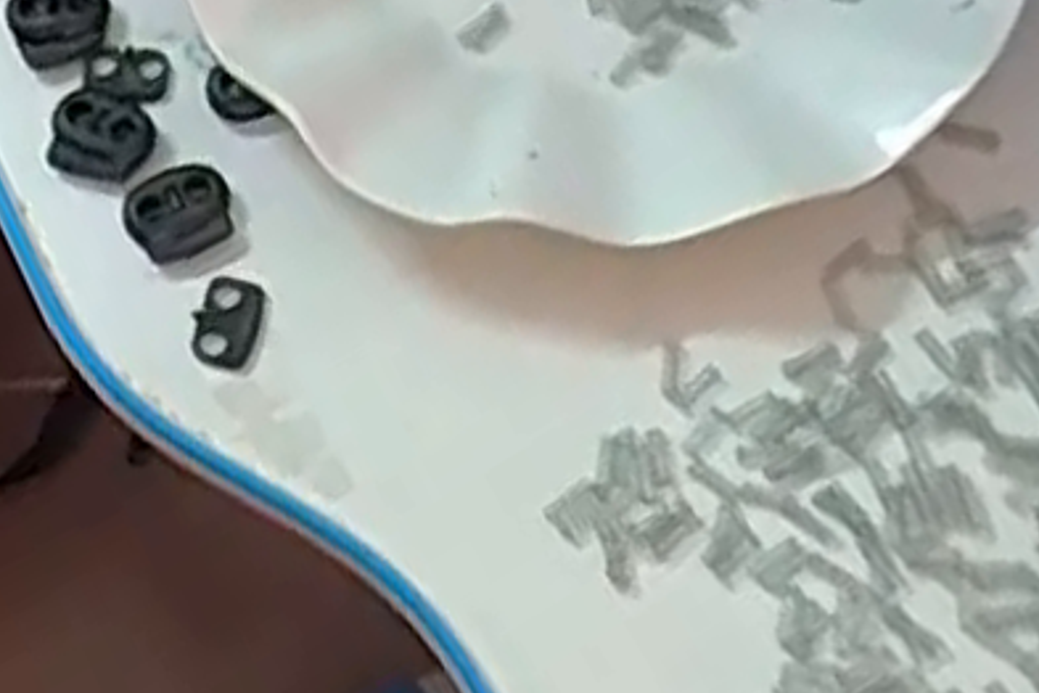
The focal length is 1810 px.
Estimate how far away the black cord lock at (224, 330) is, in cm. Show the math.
Edge pixels: (242, 278), (213, 369)
Real span ≈ 1.9 cm
Apparent span = √((242 - 213)² + (369 - 278)²) = 96 px
Distance from the camera = focal length · real span / apparent span = 1810 · 1.9 / 96 = 35.8 cm
